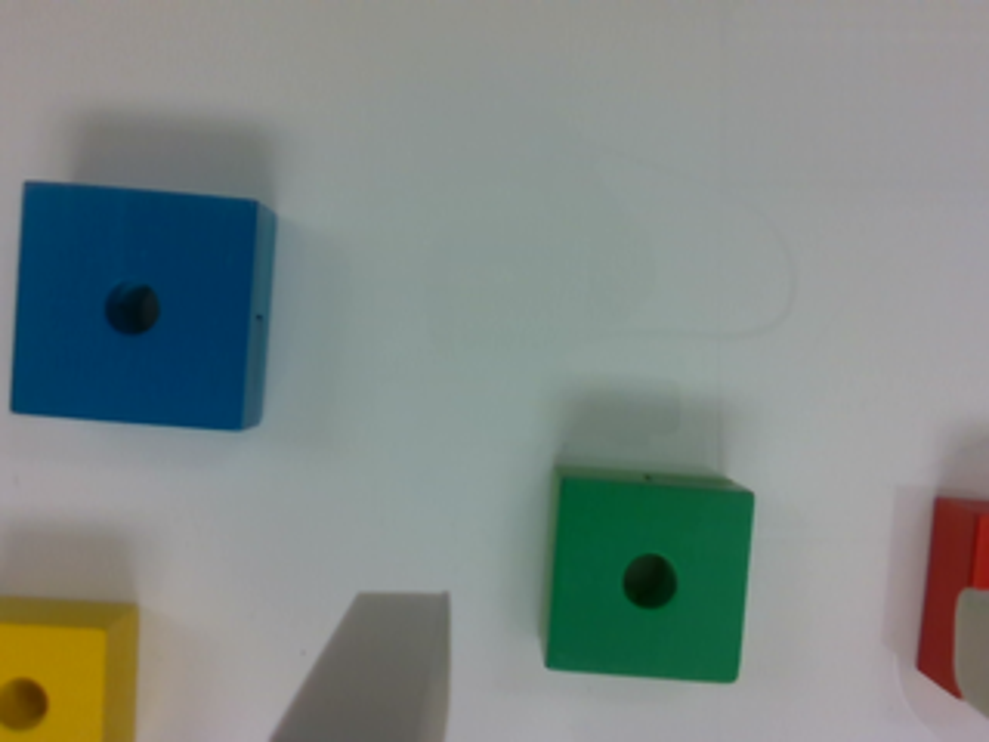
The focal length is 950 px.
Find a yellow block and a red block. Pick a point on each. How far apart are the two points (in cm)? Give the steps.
Yellow block: pixel (66, 650), depth ≈ 27.9 cm
Red block: pixel (959, 533), depth ≈ 29.3 cm
Difference in the image plane ≈ 26.9 cm
Depth difference = 29.3 − 27.9 = 1.4 cm
Total distance = √(difference in the image plane² + depth difference²) = √(26.9² + 1.4²) = 26.9 cm
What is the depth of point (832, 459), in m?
0.31
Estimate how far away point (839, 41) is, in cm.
30.3
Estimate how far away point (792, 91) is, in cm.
30.3
